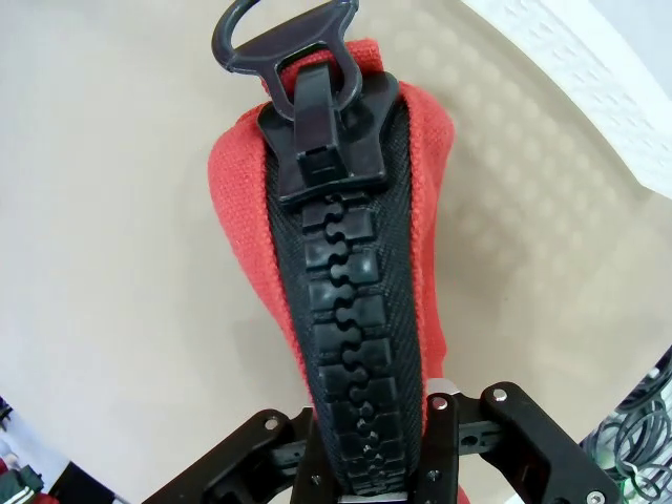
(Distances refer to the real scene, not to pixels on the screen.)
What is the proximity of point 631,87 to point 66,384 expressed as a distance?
354mm

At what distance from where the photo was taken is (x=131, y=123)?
0.528ft

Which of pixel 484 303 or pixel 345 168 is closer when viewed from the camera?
pixel 345 168

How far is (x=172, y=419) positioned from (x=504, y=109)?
0.845ft

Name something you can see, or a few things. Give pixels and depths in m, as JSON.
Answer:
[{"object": "pouch", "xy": [248, 273], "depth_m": 0.088}]

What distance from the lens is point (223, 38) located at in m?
0.084

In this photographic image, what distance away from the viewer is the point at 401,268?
71 millimetres

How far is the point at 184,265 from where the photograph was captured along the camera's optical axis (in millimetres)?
182

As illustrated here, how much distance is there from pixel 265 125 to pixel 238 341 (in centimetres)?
13.8

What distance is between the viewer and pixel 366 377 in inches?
2.75

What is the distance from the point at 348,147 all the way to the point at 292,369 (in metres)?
0.150

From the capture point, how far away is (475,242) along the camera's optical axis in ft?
0.548

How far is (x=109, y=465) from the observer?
246 mm

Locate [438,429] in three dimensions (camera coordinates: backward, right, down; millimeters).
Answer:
(-92, 27, 46)

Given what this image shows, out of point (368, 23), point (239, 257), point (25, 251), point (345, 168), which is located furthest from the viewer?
point (25, 251)

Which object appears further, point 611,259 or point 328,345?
point 611,259

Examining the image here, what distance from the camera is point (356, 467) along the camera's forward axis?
0.247ft

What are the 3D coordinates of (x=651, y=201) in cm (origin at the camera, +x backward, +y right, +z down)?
(-15.1, 16.6, -3.0)
